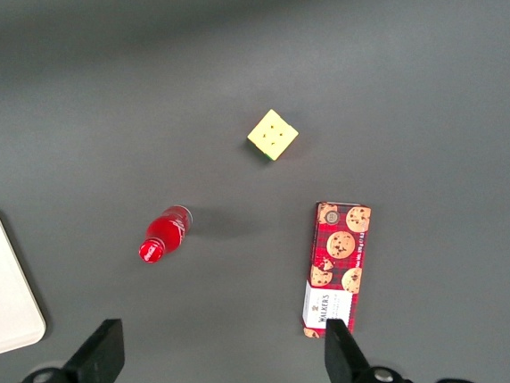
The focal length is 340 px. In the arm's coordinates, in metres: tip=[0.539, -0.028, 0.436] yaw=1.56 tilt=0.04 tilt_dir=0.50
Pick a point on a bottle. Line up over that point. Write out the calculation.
Bottle: at (164, 237)
Spot straight below the gripper: (232, 196)
Gap right in the picture ≈ -0.092 m
Gap up in the picture ≈ -0.034 m
Picture right, in the arm's axes = (cos(yaw), sin(yaw)) = (cos(1.56), sin(1.56)) = (0.011, 1.000)
Picture up, in the arm's axes = (-sin(yaw), cos(yaw)) = (-1.000, 0.011)
Move = gap right × picture right + gap up × picture up = -0.092 × (0.011, 1.000) + (-0.034) × (-1.000, 0.011) = (0.033, -0.092) m
Goal = tip + move = (0.539, -0.028) + (0.033, -0.092) = (0.572, -0.120) m
Distance to move = √(0.033² + (-0.092)²) = 0.098 m
Lined up before moving (within 0.02 m)? 0.098 ≥ 0.02, so no
